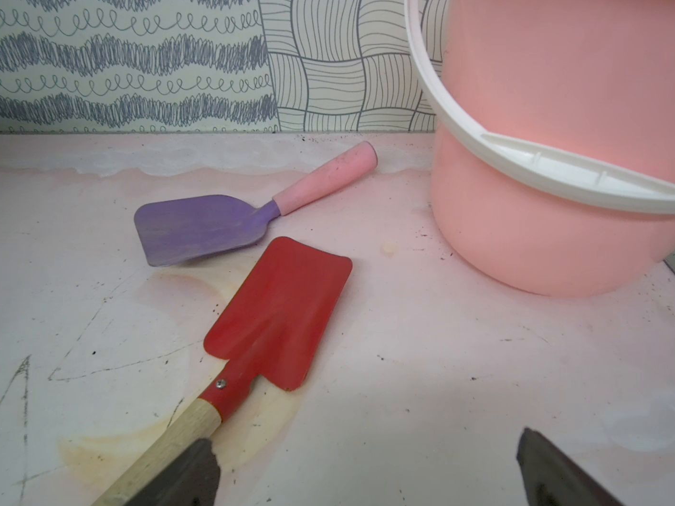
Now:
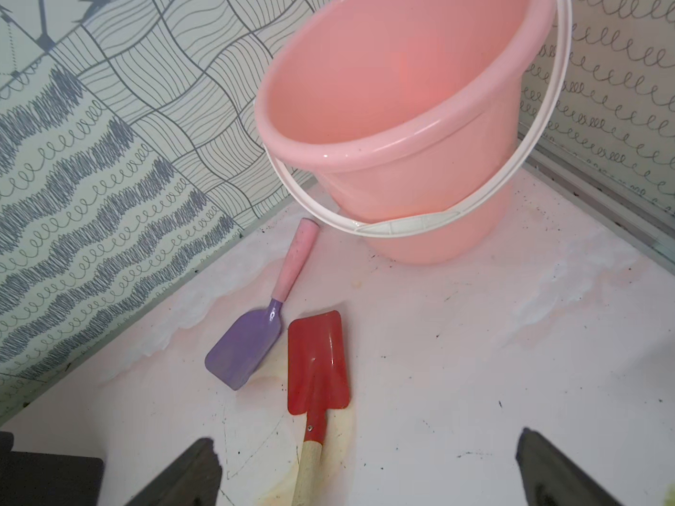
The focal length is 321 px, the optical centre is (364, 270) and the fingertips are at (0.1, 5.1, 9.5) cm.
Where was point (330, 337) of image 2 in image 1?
[322, 287]
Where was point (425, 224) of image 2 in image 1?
[597, 182]
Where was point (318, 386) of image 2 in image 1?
[267, 337]
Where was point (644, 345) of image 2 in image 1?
out of view
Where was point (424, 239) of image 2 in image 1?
[541, 229]
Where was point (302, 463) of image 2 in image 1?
[174, 430]
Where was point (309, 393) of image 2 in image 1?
[248, 337]
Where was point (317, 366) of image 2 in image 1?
[280, 311]
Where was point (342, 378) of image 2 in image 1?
[308, 350]
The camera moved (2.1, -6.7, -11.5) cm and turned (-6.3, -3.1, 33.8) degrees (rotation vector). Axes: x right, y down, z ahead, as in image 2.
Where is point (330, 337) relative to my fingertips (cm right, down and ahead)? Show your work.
In image 1: (322, 287)
Lens distortion: small
Without the rotation = (322, 287) rotated by (6.3, 3.1, -33.8) degrees = (345, 269)
Parallax in y = 269 - 337 = -68 px
Pixels from centre = 269 - 270 = -1 px
Depth = (focal length * move down - pixels from centre * move ahead) / parallax = (321 * (-6.7) - (-1) * (-11.5)) / (-68) = (-2150.7 - 11.5) / (-68) = -2162.2 / (-68) = 31.8 cm
Right of the camera ≈ -3.3 cm
Down from the camera ≈ 6.2 cm
From the fingertips = (right, down, depth) - fingertips = (-3.3, 6.2, 31.8) - (0.1, 5.1, 9.5) = (-3.4, 1.1, 22.3) cm
If I closed now, would that point be between the fingertips? no
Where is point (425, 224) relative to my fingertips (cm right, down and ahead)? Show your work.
In image 1: (597, 182)
Lens distortion: small
Without the rotation = (597, 182) rotated by (6.3, 3.1, -33.8) degrees = (530, 7)
Parallax in y = 7 - 224 = -217 px
Pixels from centre = 7 - 270 = -263 px
Depth = (focal length * move down - pixels from centre * move ahead) / parallax = (321 * (-6.7) - (-263) * (-11.5)) / (-217) = (-2150.7 - 3024.5) / (-217) = -5175.2 / (-217) = 23.8 cm
Right of the camera ≈ 4.6 cm
Down from the camera ≈ -3.2 cm
From the fingertips = (right, down, depth) - fingertips = (4.6, -3.2, 23.8) - (0.1, 5.1, 9.5) = (4.5, -8.3, 14.3) cm
If I closed now, would that point be between the fingertips? no
